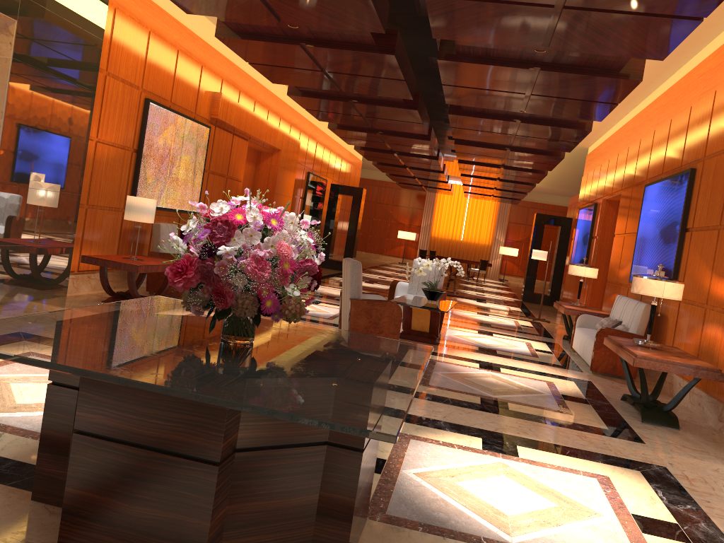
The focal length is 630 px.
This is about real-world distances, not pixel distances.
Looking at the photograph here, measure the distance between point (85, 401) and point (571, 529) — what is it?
2353 mm

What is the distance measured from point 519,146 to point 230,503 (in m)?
10.5

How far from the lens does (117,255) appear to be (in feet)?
24.8

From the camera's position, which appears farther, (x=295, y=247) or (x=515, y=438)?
(x=515, y=438)

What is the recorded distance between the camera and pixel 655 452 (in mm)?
4633

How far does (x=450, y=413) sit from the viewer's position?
15.8ft

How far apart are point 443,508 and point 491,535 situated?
28cm

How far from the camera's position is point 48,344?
7.01ft

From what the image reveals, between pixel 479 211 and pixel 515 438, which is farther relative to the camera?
pixel 479 211

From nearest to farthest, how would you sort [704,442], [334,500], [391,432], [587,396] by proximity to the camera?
[391,432], [334,500], [704,442], [587,396]

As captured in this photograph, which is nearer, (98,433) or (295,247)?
(98,433)

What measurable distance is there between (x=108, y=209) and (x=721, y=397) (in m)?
7.07

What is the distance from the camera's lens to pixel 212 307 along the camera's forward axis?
99.8 inches

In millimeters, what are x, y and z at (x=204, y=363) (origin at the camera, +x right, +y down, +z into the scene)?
(-557, 413, 2218)

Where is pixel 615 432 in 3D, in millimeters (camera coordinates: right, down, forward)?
(2037, 1494, 5035)

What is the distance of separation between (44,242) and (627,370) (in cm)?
620

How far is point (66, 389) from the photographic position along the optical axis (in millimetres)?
2526

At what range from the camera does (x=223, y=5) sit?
6.21 meters

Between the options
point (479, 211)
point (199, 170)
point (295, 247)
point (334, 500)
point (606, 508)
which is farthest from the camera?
point (479, 211)

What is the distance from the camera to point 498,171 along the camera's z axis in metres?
15.9

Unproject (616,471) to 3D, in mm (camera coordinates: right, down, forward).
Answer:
(1645, 1460, 4055)

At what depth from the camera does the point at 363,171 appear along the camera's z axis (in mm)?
30051

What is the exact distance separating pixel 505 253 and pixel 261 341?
84.9ft
